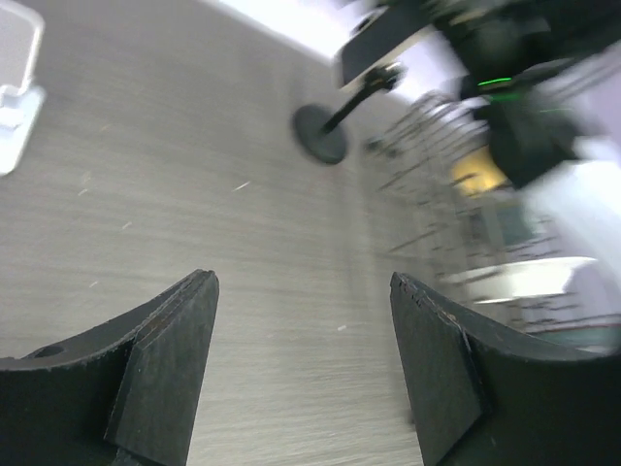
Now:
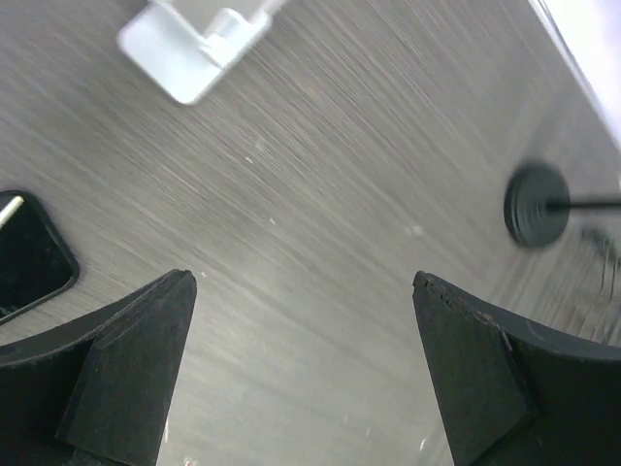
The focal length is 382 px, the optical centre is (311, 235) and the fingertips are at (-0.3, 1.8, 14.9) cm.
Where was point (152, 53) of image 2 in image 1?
out of view
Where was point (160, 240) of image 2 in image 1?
[43, 274]
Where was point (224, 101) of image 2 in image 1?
[38, 159]
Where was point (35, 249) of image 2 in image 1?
out of view
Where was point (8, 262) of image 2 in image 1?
out of view
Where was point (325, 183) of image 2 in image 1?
[155, 183]
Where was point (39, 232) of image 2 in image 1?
out of view
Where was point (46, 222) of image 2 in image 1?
out of view
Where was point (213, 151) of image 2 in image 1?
[51, 196]
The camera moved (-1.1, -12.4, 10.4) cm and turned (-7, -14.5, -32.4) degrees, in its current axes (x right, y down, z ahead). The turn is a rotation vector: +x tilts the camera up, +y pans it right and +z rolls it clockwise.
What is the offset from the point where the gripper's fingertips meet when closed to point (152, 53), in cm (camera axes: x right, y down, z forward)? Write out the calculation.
Match in image 1: out of view, so can't triangulate
Estimated depth ≈ 27.6 cm
Right of the camera = (x − centre x) × depth ÷ focal length = (152 − 311) × 27.6 ÷ 382 = -11.5 cm
Down from the camera = (y − centre y) × depth ÷ focal length = (53 − 235) × 27.6 ÷ 382 = -13.1 cm
Offset = (right, down, depth) − fingertips = (-11.5, -13.1, 27.6) − (-0.3, 1.8, 14.9) = (-11.2, -14.9, 12.7) cm
Between the fingers? no
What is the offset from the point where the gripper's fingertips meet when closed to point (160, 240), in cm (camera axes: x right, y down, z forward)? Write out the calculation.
Match in image 1: (43, 274)
Lens distortion: small
Corrected for the turn = (43, 274) rotated by (7, 14.5, 32.4) degrees = (191, 119)
Disparity in y = 119 − 240 = -121 px
Pixels from centre = 119 − 235 = -116 px
Depth = (focal length × move down − pixels from centre × move ahead) ÷ disparity = (382 × (-12.4) − (-116) × 10.4) ÷ (-121) = (-4736.8 − (-1206.4)) ÷ (-121) = -3530.4 ÷ (-121) = 29.2 cm
Right of the camera = (x − centre x) × depth ÷ focal length = (160 − 311) × 29.2 ÷ 382 = -11.5 cm
Down from the camera = (y − centre y) × depth ÷ focal length = (240 − 235) × 29.2 ÷ 382 = 0.4 cm
Offset = (right, down, depth) − fingertips = (-11.5, 0.4, 29.2) − (-0.3, 1.8, 14.9) = (-11.2, -1.4, 14.3) cm
Between the fingers? no
